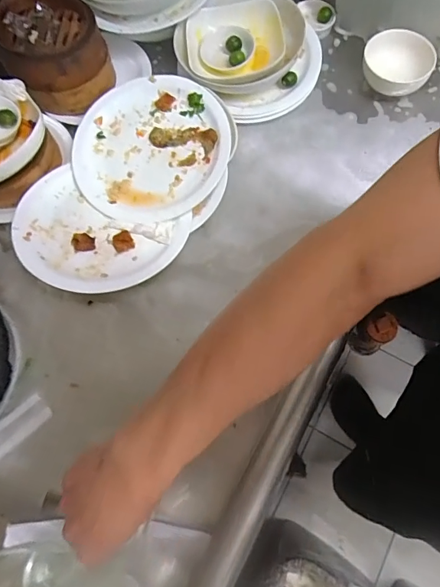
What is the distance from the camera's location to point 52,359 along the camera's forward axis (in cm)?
59.3

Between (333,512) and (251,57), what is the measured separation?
3.887 ft

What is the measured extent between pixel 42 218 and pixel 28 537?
381 millimetres

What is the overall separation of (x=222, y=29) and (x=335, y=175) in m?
0.309

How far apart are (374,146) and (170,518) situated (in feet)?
1.849

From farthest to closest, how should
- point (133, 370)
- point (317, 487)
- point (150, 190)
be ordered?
point (317, 487), point (150, 190), point (133, 370)

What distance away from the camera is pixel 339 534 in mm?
1228

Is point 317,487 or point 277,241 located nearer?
point 277,241

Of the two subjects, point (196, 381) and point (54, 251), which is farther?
point (54, 251)

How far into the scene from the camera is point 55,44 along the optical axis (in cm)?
61.9

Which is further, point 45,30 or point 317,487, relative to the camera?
point 317,487

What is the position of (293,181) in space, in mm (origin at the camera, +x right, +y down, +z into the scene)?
(113, -172, 627)

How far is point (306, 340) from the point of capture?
31.6 cm

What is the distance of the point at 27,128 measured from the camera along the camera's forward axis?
63.1 centimetres

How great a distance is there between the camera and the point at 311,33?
25.85 inches

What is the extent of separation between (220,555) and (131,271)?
0.336 meters

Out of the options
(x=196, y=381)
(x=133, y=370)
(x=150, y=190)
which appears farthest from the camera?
(x=150, y=190)

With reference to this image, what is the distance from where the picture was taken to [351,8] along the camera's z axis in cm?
64.8

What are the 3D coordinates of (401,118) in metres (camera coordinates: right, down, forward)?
(0.293, -0.282, 0.639)

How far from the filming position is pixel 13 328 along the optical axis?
612 millimetres

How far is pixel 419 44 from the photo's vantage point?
625mm

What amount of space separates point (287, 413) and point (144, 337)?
0.212 metres

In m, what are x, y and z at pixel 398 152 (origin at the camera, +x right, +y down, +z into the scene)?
(0.271, -0.215, 0.606)
